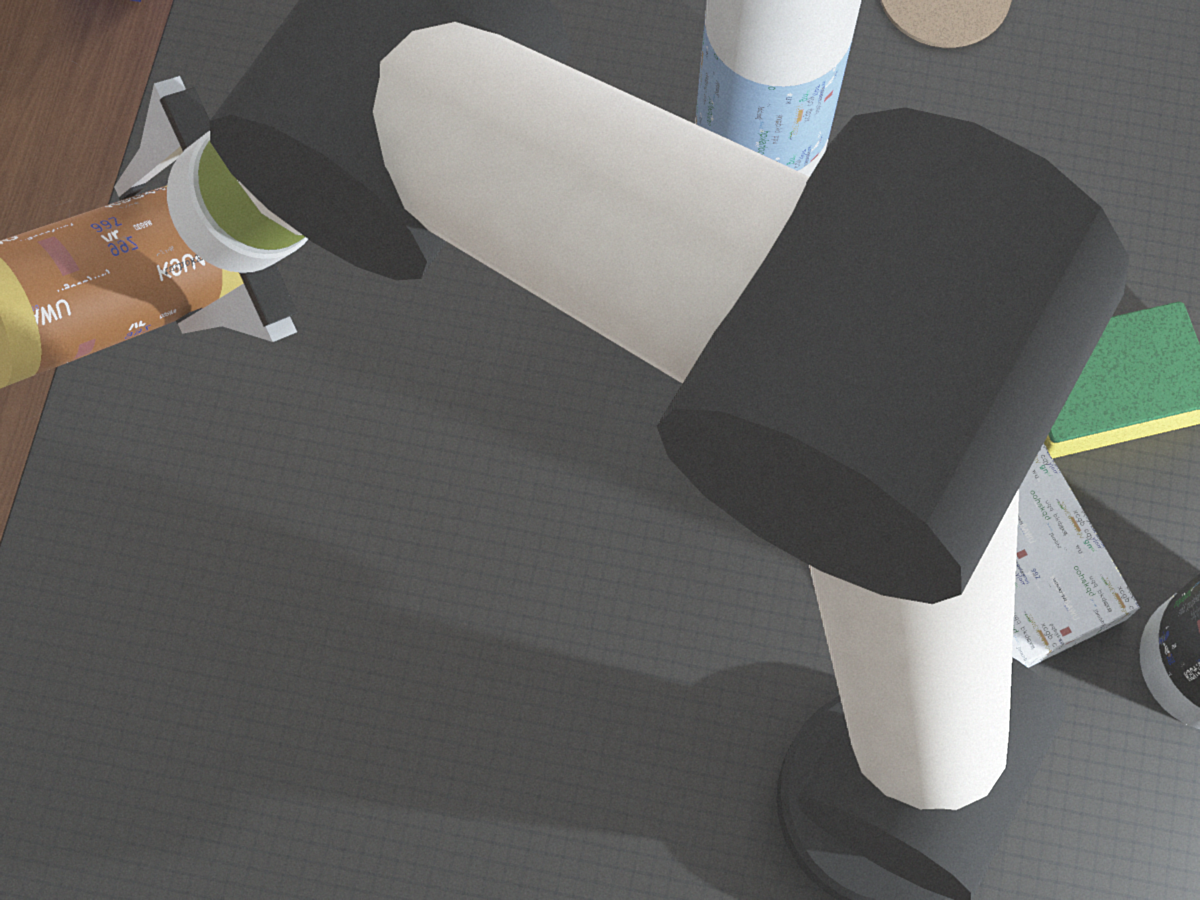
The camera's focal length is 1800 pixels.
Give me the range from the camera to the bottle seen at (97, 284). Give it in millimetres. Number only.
837
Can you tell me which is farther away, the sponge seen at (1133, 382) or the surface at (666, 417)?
sponge seen at (1133, 382)
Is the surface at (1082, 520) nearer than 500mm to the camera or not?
no
